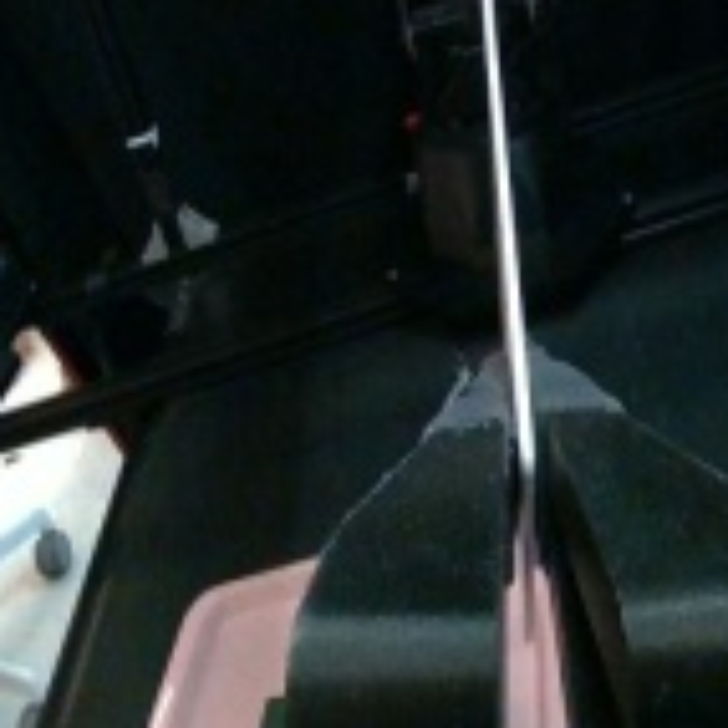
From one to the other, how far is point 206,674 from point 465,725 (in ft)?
1.43

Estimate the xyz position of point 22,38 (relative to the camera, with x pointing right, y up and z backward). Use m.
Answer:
(-0.323, 0.235, -0.802)

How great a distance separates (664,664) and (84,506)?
2.33 meters

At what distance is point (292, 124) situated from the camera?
2.585 ft

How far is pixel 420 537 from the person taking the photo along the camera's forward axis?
88 mm

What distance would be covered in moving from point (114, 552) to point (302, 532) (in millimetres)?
144

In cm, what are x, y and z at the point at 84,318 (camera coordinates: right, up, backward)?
(-29.4, 3.8, -90.0)

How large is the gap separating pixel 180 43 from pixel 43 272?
25.3 cm

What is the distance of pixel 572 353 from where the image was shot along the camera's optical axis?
53.5 centimetres

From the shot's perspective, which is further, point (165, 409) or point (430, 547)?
point (165, 409)

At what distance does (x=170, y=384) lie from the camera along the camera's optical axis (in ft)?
2.31

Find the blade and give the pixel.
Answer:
(506, 206)

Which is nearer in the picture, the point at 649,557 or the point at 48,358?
the point at 649,557

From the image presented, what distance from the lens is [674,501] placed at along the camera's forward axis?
3.47 inches

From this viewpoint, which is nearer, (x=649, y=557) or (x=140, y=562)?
(x=649, y=557)

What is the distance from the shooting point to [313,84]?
2.509 ft

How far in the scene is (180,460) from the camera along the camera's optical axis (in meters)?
0.64

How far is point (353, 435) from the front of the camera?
1.935 feet
